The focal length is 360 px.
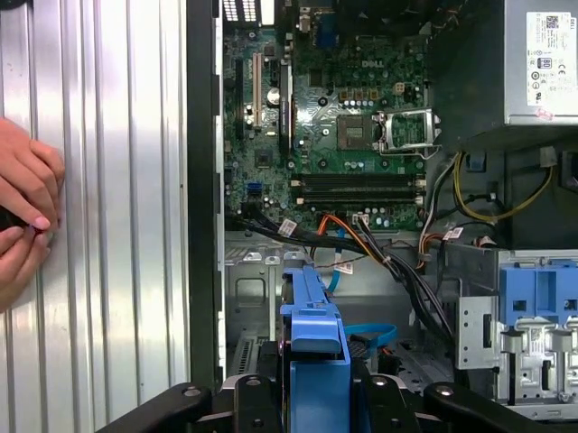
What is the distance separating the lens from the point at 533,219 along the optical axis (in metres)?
0.391

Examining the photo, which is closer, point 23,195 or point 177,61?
point 23,195

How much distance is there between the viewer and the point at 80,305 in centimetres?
44.3

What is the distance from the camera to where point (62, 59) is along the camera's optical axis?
439mm

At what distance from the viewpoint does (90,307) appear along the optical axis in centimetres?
44.4

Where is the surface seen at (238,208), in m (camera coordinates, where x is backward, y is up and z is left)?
(-0.427, 0.014, 0.057)

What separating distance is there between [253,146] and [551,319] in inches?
13.31

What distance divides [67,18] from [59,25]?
0.013 metres

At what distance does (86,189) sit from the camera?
0.443 metres

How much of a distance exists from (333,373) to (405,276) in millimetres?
268

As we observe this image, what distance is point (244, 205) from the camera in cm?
40.9

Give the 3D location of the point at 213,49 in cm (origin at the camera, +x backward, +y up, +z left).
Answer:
(-27.3, 13.2, 5.6)

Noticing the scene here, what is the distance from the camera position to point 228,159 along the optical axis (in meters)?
0.426

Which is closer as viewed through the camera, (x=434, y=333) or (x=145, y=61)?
(x=434, y=333)

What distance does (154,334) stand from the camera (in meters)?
0.447

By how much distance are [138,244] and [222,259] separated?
21.0 centimetres

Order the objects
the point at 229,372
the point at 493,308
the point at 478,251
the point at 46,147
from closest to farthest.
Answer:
the point at 493,308 < the point at 478,251 < the point at 229,372 < the point at 46,147
